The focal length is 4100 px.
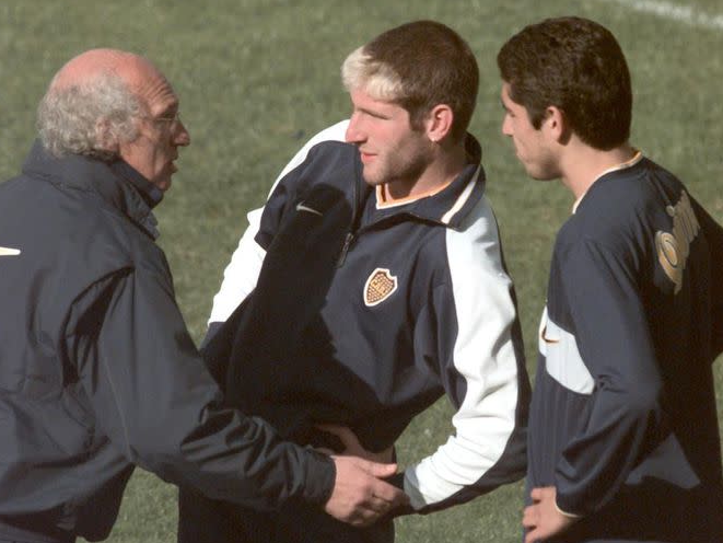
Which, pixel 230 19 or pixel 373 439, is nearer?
pixel 373 439

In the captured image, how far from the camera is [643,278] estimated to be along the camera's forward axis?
1024 cm

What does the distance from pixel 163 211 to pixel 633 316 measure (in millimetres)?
14023

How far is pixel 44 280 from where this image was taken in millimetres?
10776

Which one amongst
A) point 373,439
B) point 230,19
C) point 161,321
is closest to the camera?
point 161,321

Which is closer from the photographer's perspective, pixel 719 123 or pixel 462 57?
pixel 462 57

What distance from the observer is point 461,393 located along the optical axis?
38.9 ft

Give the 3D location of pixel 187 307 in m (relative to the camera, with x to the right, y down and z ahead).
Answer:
(-0.90, 0.18, 21.11)

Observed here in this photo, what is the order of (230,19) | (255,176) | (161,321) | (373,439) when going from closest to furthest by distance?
(161,321)
(373,439)
(255,176)
(230,19)

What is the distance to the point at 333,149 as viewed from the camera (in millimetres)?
12836

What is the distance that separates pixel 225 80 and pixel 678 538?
17.2 metres

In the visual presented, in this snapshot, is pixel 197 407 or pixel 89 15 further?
pixel 89 15

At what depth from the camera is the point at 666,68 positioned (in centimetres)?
2776

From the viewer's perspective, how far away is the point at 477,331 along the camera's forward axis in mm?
11624

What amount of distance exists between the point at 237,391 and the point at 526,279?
29.8 feet

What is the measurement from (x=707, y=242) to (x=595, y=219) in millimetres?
869

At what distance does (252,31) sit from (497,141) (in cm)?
405

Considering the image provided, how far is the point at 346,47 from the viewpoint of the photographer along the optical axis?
1121 inches

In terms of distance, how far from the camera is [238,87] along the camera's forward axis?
27424mm

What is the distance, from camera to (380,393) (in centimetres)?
1228

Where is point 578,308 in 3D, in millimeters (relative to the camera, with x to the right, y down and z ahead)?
(536, 91, 10139)

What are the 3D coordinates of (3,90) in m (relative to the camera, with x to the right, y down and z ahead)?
(-2.39, -1.21, 27.40)

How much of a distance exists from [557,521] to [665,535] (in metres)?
0.37
